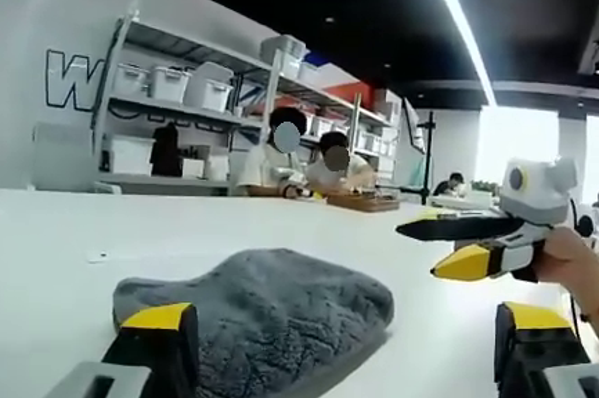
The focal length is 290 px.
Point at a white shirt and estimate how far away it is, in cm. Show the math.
Position in the image: (263, 165)
Opposite edges: (243, 164), (300, 166)
Size in pixels = √((300 − 243)² + (166 − 164)²) = 57 px
True size ≈ 35.9 cm
Depth = focal length × true size / size in pixels = 290 × 35.9 / 57 = 182.6 cm
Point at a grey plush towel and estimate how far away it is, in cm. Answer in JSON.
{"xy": [285, 314], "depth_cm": 20.1}
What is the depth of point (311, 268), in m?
0.30
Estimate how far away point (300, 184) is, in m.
1.45
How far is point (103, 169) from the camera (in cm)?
166.2
